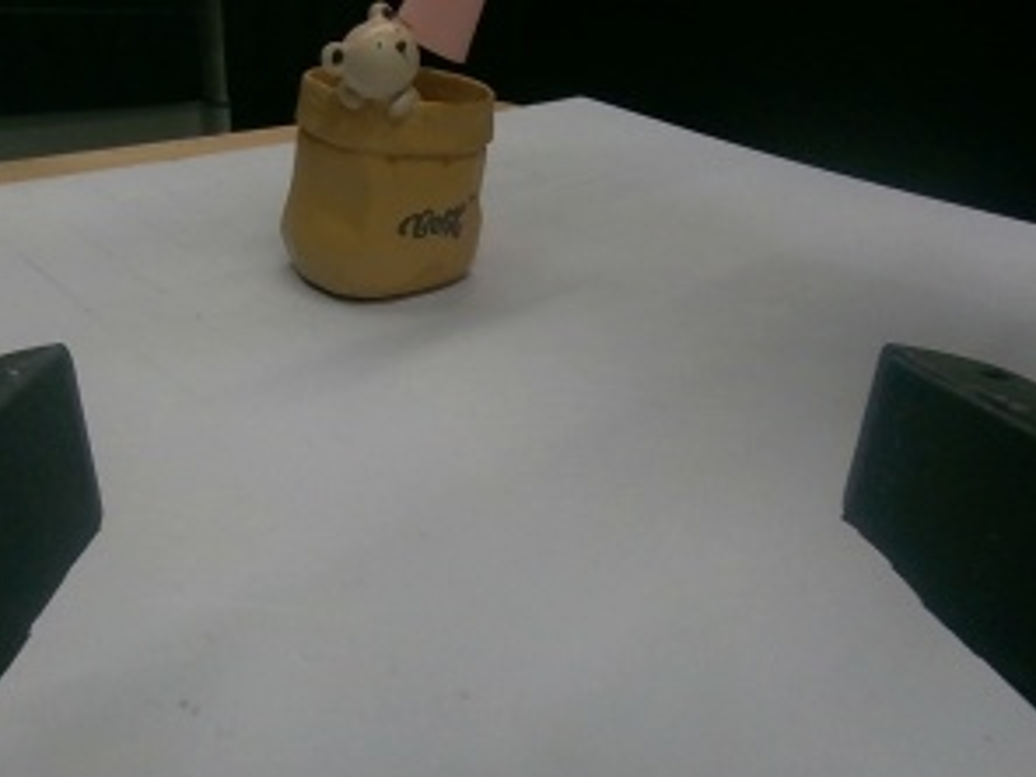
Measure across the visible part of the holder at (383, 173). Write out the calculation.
True size ≈ 7.4 cm
Edge pixels: (296, 141), (484, 166)
Size in the image = √((484 − 296)² + (166 − 141)²) = 190 px
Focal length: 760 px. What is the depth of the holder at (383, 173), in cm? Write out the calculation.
Depth = focal length × true size / size in the image = 760 × 7.4 / 190 = 29.6 cm
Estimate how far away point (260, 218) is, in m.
0.380
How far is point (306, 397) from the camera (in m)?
0.252
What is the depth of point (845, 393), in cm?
29.3
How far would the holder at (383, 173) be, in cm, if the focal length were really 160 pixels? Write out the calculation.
Depth = focal length × true size / size in the image = 160 × 7.4 / 190 = 6.2 cm
